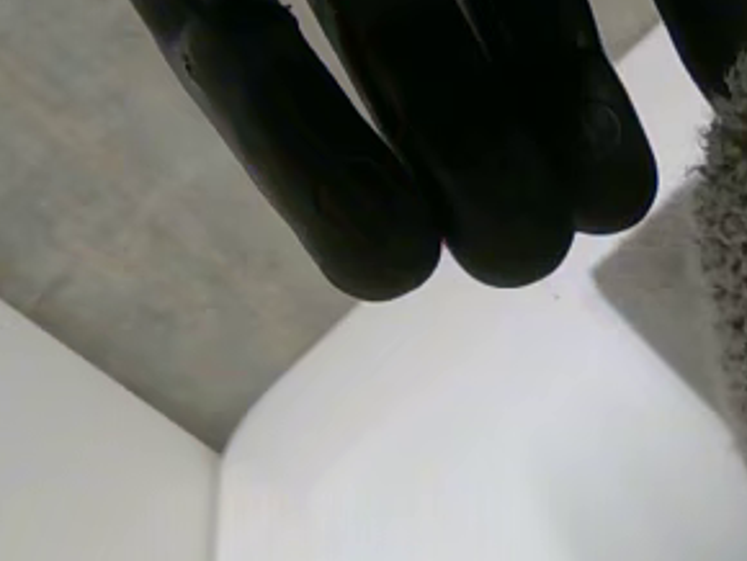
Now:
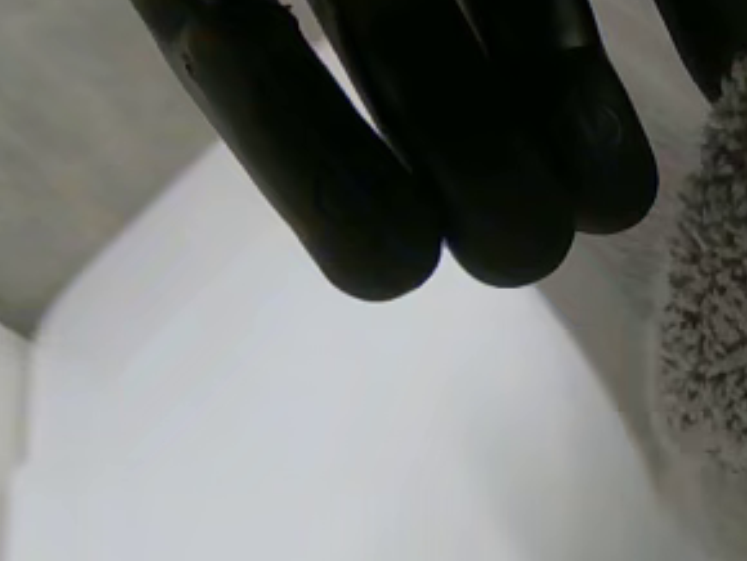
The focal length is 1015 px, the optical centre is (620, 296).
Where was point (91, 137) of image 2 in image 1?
[286, 258]
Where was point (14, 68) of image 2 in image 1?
[221, 193]
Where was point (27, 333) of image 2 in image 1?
[218, 448]
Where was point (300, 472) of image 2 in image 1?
out of view
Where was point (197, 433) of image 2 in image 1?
out of view
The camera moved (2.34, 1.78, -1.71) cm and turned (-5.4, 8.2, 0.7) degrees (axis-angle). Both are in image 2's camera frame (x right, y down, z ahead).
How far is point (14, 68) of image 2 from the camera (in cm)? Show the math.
Same point in image 1: (221, 193)
Lens distortion: too large to triangulate
Estimated depth ≈ 57.9 cm
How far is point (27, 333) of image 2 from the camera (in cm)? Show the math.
Same point in image 1: (218, 448)
Lens distortion: small
With the camera's turn undone = (218, 448) rotated by (5.4, -8.2, -0.7) degrees = (45, 364)
Parallax in y = 364 - 333 = 31 px
Pixels from centre = 364 - 296 = 68 px
Depth = (focal length × move down - pixels from centre × move ahead) / parallax = (1015 × 1.78 - 68 × (-1.71)) / 31 = (1806.7 - (-116.28)) / 31 = 1922.98 / 31 = 62.0 cm
